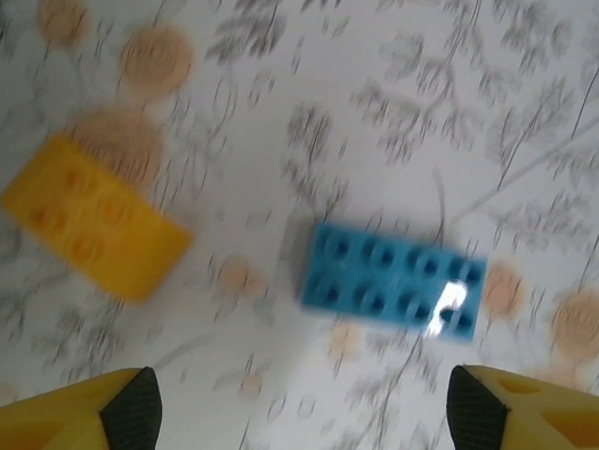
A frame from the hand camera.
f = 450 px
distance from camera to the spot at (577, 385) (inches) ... 7
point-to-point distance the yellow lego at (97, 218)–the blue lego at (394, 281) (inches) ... 4
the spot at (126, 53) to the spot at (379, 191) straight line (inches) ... 4
